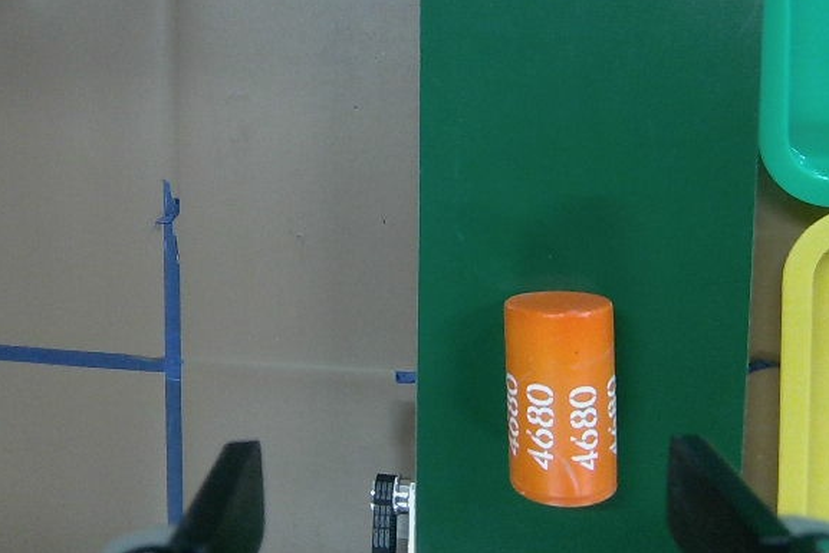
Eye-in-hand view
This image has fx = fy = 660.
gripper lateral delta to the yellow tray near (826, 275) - 20.8 centimeters right
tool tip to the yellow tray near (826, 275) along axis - 19.3 centimeters
